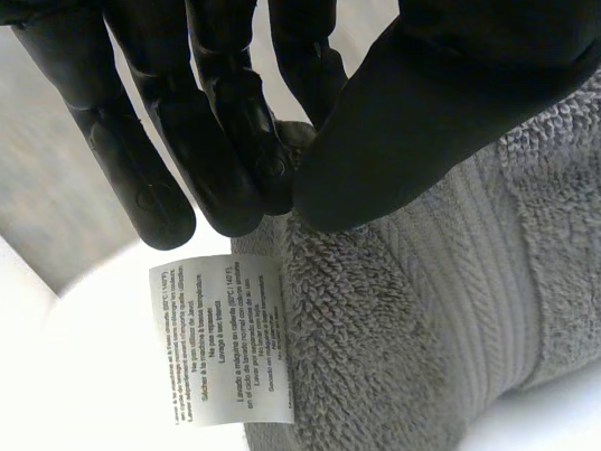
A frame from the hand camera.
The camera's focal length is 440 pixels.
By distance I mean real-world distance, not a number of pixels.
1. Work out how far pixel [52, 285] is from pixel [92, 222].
~4.9in
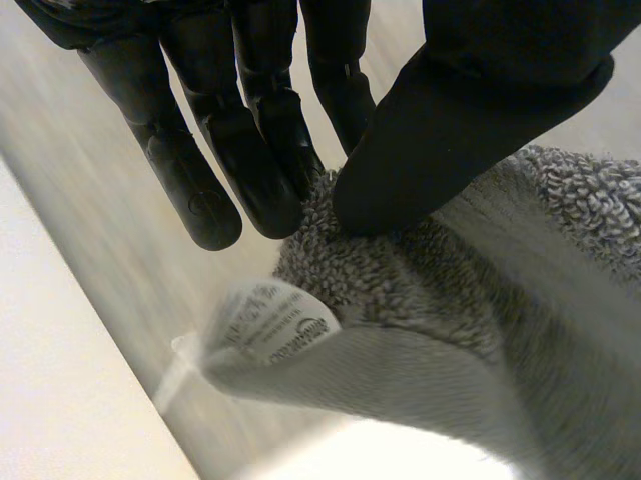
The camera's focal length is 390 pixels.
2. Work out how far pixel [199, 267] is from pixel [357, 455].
~14.0in
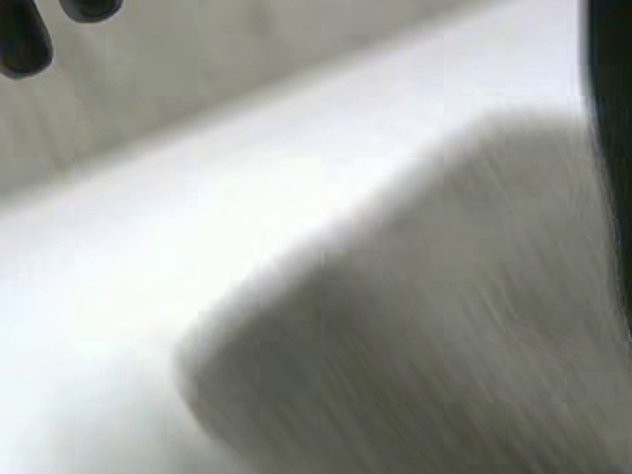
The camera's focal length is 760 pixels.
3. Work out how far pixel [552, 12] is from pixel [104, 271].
~21.4in
